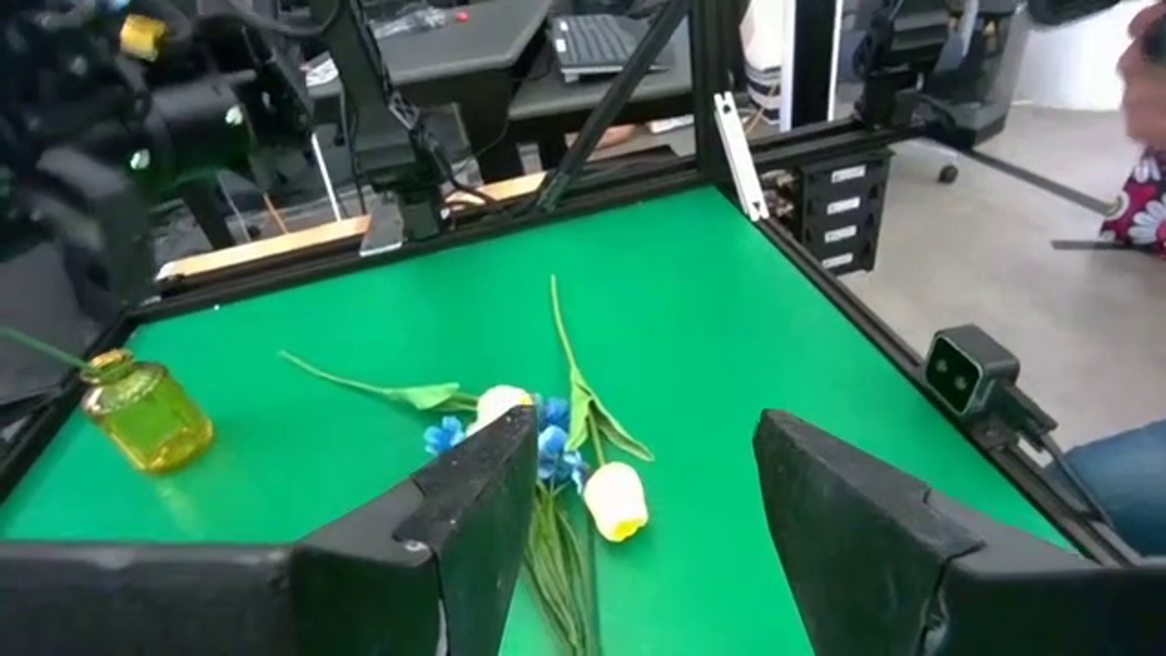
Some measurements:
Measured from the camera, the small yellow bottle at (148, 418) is 47.2 centimeters away.
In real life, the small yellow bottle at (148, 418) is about 10.8 centimeters long.
